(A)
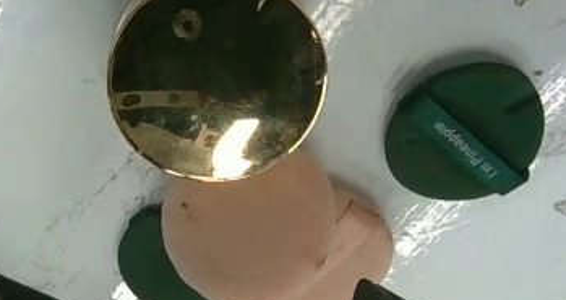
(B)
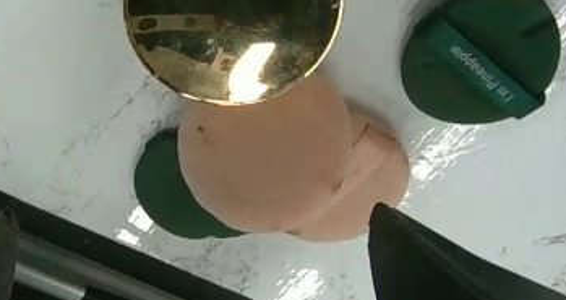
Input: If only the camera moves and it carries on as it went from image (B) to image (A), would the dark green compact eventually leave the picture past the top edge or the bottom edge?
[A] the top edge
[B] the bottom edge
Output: [B]
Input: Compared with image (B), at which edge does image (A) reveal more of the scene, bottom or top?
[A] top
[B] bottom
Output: [A]
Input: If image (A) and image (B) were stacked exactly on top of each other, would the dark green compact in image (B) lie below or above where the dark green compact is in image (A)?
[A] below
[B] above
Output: [B]
